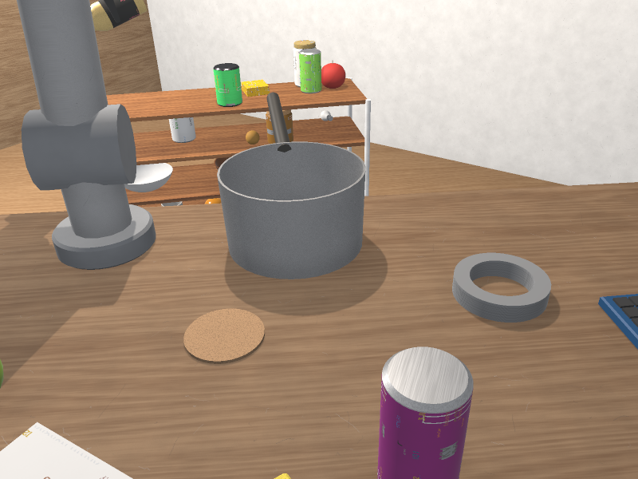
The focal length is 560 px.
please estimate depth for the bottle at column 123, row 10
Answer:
0.971 m
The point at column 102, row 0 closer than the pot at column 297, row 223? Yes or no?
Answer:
no
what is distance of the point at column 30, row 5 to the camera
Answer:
0.644 m
